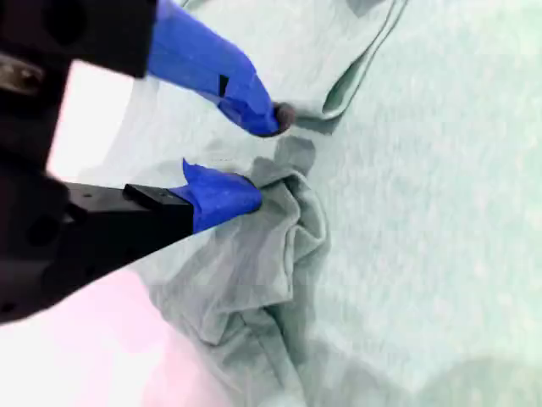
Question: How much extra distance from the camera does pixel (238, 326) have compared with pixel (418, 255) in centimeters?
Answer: 2.0

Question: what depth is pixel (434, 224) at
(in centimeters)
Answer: 11.2

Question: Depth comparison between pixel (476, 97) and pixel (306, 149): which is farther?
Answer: pixel (306, 149)

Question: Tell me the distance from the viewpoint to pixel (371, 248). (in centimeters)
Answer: 12.4

